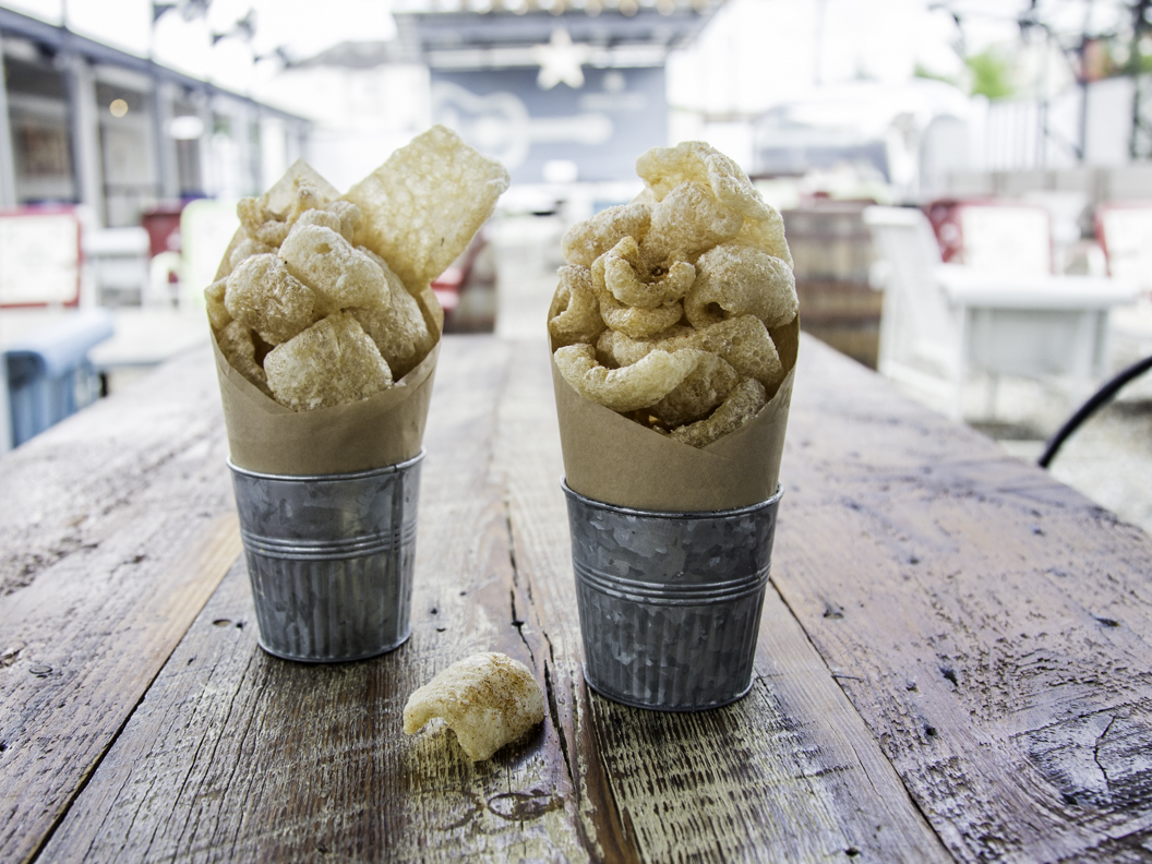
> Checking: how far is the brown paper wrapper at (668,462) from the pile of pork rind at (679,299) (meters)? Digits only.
0.065
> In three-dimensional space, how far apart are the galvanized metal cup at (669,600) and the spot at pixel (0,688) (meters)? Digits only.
0.284
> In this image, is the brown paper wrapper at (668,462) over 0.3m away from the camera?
Yes
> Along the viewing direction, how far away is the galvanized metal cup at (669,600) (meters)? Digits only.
0.524
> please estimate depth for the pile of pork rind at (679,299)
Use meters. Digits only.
0.519
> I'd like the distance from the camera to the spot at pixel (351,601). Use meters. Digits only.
0.568
